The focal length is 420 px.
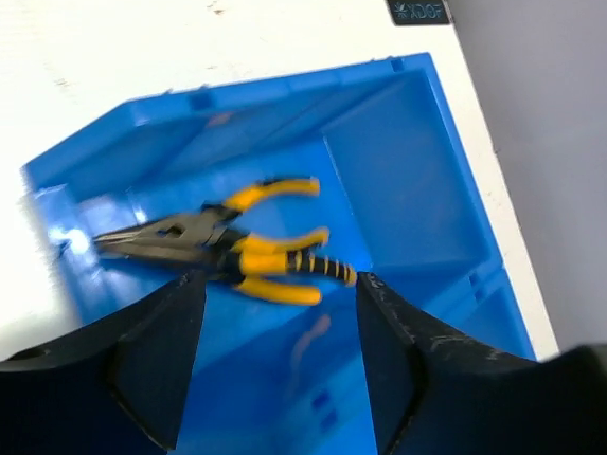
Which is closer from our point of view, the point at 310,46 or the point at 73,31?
the point at 73,31

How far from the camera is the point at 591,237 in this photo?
1.705 feet

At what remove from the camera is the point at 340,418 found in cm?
18.9

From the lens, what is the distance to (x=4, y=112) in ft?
0.744

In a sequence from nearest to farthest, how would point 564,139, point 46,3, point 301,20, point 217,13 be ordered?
point 46,3 < point 217,13 < point 301,20 < point 564,139

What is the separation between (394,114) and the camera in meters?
0.296

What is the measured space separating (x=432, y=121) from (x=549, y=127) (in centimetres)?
33.0

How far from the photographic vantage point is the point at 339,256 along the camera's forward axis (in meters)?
0.340

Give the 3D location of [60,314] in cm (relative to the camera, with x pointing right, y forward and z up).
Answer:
(-13.5, 22.6, -4.9)

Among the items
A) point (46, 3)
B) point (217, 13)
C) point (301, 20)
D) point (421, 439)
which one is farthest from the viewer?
point (301, 20)

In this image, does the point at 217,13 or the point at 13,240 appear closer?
the point at 13,240

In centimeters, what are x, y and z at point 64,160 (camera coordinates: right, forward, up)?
(-10.1, 17.3, 2.9)

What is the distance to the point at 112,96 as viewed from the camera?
26.2cm

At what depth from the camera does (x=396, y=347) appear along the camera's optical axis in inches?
3.47

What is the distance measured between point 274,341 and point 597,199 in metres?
0.450

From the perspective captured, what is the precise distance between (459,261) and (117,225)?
0.743ft

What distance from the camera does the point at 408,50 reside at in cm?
44.5

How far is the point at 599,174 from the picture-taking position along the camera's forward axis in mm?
494

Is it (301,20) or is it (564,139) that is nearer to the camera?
(301,20)

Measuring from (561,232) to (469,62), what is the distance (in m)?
0.255

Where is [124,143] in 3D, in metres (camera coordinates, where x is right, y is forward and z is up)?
(-0.074, 0.171, 0.035)

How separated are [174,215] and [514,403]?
0.795ft

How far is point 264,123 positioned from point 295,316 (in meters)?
0.144
